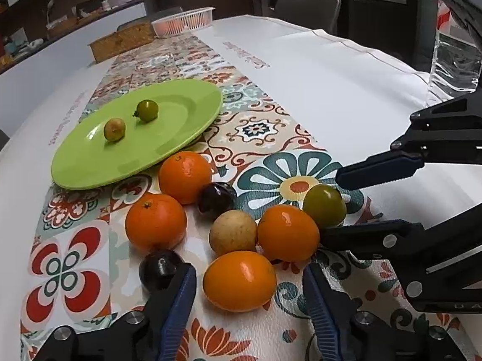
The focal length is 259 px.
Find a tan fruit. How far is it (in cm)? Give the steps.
Position in the image: (233, 231)
Edge pixels: (209, 235), (257, 228)
Apparent size = sqrt((257 - 209)**2 + (235 - 228)**2) = 49 px
Actual size ~ 2.7 cm
Distance from the camera = focal length * actual size / apparent size = 259 * 2.7 / 49 = 14.3 cm
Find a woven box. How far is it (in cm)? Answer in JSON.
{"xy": [122, 40], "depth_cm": 76.3}
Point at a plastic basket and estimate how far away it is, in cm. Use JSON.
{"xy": [183, 21], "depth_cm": 75.3}
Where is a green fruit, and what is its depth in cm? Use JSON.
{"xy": [324, 206], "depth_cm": 14.3}
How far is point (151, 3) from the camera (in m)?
1.527
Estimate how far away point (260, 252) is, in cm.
14.5
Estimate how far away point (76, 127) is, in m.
0.288
